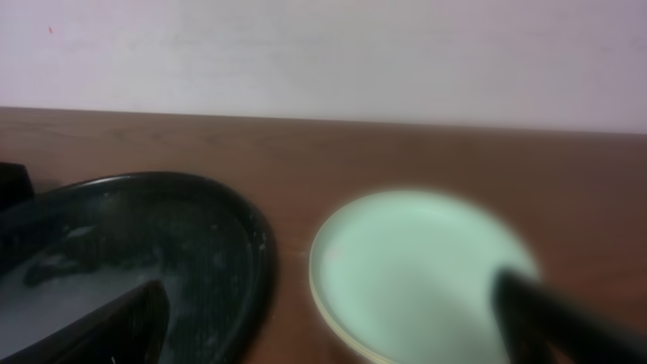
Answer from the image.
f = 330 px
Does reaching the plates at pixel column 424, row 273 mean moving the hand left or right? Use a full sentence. For alignment with the plates at pixel column 424, row 273, the direction of travel is right.
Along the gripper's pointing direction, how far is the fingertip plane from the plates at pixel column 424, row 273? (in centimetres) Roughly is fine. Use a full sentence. In the pointing direction, the distance still to close between the jaws and the plates at pixel column 424, row 273 is 16 cm.
